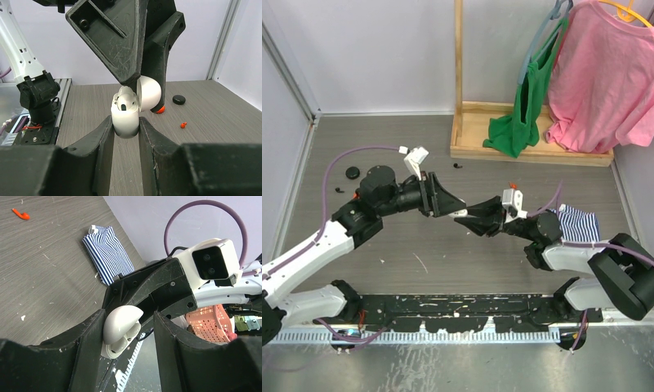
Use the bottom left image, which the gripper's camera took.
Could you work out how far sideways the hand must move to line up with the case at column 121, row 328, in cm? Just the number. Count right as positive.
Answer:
-0.6
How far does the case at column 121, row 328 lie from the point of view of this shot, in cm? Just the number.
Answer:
12.6
